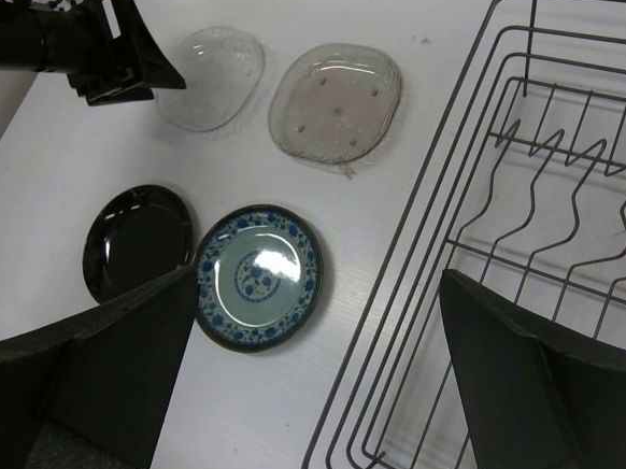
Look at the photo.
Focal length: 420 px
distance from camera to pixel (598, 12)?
39.4 centimeters.
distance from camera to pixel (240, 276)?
45.2 centimeters.
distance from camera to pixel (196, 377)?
44.2 centimeters.
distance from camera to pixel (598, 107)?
37.1 centimeters.
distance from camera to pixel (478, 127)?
38.2 centimeters.
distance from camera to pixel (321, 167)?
45.7 centimeters.
